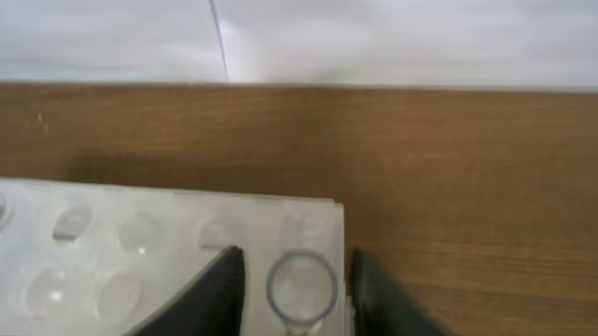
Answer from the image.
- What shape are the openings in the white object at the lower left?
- round
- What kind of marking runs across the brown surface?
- wood grain
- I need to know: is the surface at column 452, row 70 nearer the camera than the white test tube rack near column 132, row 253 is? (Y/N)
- N
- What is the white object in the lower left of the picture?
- a rack
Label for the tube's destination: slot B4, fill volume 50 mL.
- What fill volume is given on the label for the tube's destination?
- 50 mL
